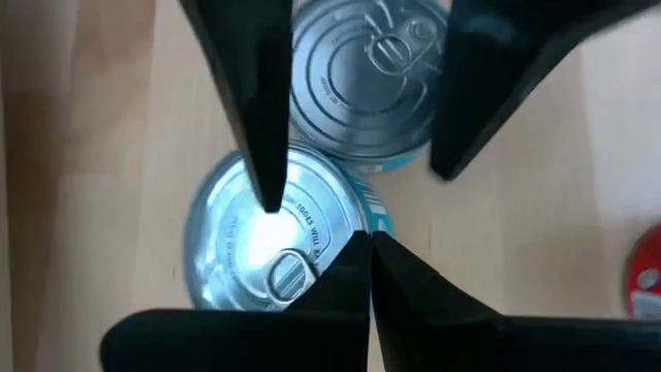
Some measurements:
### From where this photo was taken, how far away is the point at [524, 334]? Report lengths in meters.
about 0.035 meters

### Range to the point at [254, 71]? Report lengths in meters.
about 0.066 meters

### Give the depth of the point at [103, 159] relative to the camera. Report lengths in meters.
about 0.178 meters

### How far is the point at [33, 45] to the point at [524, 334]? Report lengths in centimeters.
about 26.5 centimeters

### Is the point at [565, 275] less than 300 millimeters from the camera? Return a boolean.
true

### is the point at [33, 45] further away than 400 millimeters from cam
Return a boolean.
false

